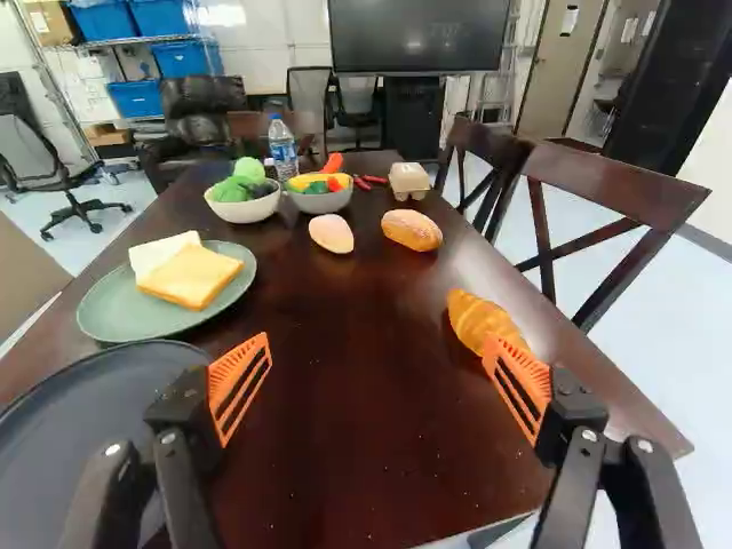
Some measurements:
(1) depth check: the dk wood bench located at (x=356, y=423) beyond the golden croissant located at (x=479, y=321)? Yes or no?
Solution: No
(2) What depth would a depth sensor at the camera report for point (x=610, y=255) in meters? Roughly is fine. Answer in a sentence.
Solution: From the lens, point (x=610, y=255) is about 1.8 metres away.
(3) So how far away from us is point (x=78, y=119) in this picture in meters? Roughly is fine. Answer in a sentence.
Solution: The estimated depth of point (x=78, y=119) from the camera is 2.6 metres.
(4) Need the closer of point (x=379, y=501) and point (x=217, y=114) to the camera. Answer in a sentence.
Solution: Of point (x=379, y=501) and point (x=217, y=114), nearest the camera position is point (x=379, y=501).
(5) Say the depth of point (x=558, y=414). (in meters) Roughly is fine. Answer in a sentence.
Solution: The estimated depth of point (x=558, y=414) from the camera is 0.1 metres.
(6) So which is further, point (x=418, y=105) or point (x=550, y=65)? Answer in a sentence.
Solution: Between point (x=418, y=105) and point (x=550, y=65), the object deeper in the scene is point (x=550, y=65).
